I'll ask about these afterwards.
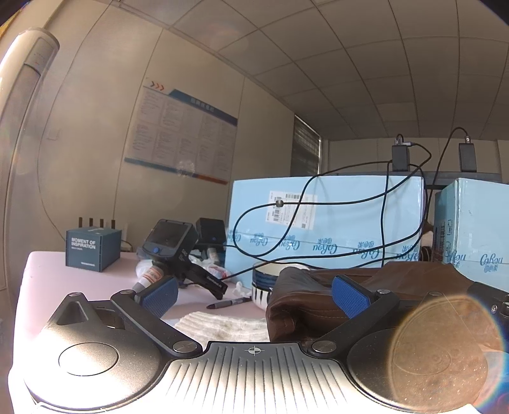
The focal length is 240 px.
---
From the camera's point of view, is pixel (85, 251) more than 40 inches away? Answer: no
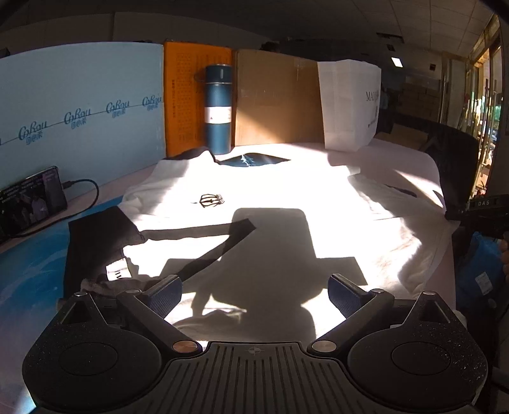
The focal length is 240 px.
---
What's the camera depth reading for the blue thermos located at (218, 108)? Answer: about 19.7 inches
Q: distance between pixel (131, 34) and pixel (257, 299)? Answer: about 170.5 inches
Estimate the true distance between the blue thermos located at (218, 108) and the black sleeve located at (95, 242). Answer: about 16.1 inches
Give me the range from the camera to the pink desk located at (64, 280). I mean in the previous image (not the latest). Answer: about 14.2 inches
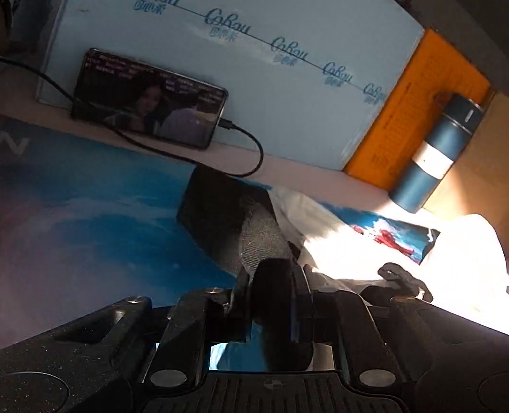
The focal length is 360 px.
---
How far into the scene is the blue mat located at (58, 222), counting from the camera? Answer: about 8.0 inches
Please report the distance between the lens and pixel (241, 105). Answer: about 16.3 inches
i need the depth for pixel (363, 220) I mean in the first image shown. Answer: about 18.0 inches
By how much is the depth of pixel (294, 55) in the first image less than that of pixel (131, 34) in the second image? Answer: 19.5 inches
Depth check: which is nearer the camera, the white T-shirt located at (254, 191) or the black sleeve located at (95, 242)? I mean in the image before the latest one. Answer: the black sleeve
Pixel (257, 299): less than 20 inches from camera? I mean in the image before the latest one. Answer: yes
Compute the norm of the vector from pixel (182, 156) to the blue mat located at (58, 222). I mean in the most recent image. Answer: about 6.8 inches
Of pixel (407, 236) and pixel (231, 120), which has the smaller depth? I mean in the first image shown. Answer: pixel (407, 236)
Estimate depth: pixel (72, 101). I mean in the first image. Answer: about 49.6 inches
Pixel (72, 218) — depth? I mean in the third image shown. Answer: about 8.4 inches
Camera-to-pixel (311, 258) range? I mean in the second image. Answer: about 8.4 inches
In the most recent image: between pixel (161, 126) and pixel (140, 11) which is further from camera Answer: pixel (161, 126)
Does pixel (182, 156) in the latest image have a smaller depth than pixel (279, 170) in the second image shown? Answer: yes
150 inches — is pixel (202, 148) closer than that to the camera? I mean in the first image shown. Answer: yes
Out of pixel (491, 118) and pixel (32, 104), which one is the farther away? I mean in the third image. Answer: pixel (491, 118)
